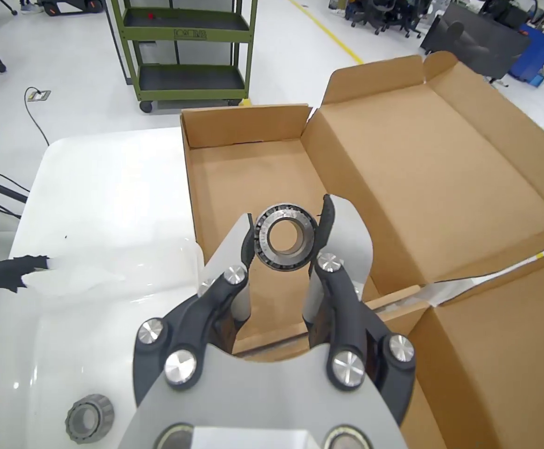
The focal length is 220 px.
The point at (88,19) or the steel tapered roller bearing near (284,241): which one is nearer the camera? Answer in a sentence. The steel tapered roller bearing near (284,241) is closer.
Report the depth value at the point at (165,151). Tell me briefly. Around 36.3 centimetres.
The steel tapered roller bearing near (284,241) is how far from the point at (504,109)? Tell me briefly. roughly 36.9 centimetres
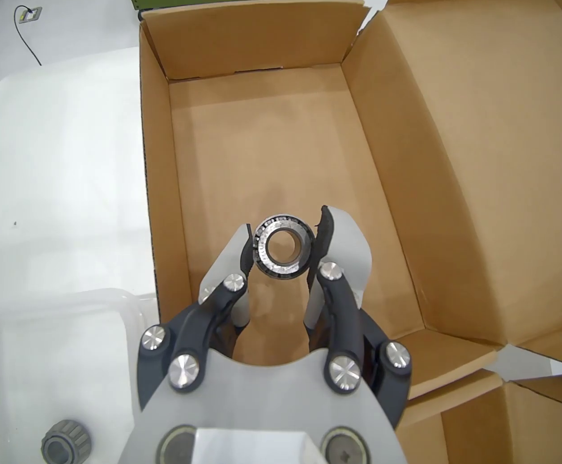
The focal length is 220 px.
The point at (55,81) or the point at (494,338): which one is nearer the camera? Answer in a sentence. The point at (494,338) is closer.
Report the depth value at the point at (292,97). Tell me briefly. Around 22.7 centimetres.
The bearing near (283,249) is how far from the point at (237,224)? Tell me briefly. roughly 4.7 centimetres
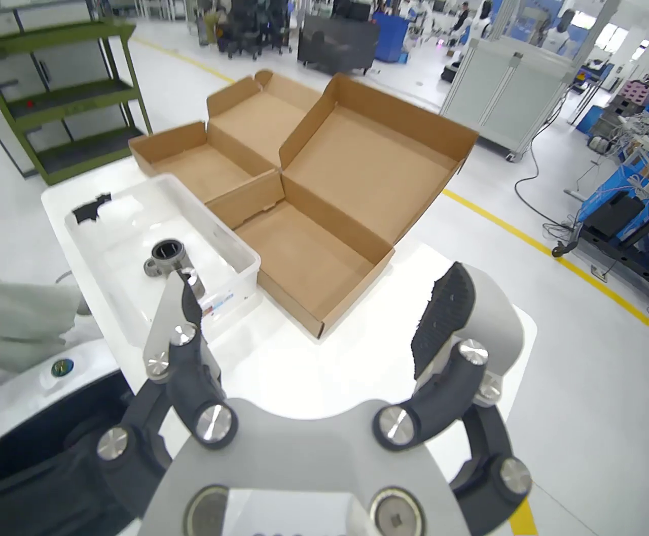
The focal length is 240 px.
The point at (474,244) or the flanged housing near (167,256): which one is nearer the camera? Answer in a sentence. The flanged housing near (167,256) is closer.
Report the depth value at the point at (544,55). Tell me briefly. Around 174.3 centimetres.
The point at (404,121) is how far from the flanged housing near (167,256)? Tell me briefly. roughly 51.1 centimetres
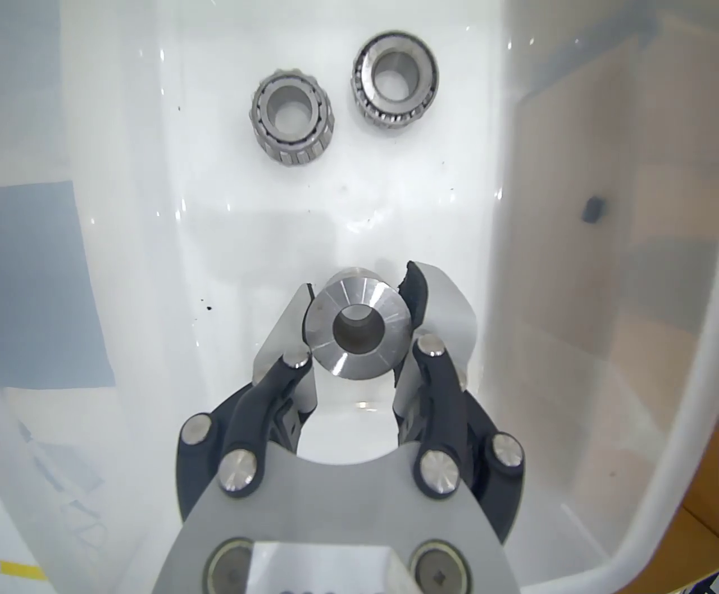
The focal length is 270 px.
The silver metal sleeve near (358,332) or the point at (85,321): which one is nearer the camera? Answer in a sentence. The silver metal sleeve near (358,332) is closer.
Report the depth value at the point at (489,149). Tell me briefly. Around 13.5 centimetres.
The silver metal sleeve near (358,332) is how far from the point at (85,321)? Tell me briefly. roughly 15.9 centimetres
